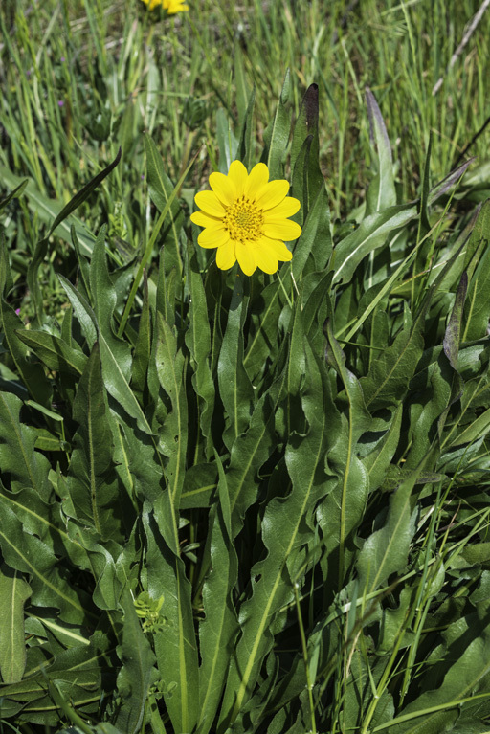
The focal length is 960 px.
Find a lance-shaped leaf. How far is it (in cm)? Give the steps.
Position in the image: (345, 468)
Endpoints: (329, 321), (341, 587)
Apparent size = sqrt((341 - 329)**2 + (587 - 321)**2) = 266 px
Actual size ~ 17.7 cm
Distance from the camera = focal length * actual size / apparent size = 960 * 17.7 / 266 = 63.9 cm
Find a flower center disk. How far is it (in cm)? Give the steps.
Position in the image: (244, 220)
Endpoints: (237, 199), (250, 239)
Apparent size = sqrt((250 - 237)**2 + (239 - 199)**2) = 42 px
Actual size ~ 2.9 cm
Distance from the camera = focal length * actual size / apparent size = 960 * 2.9 / 42 = 66.3 cm
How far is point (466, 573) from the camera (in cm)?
65.1
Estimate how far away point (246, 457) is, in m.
0.654
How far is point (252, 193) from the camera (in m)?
0.675
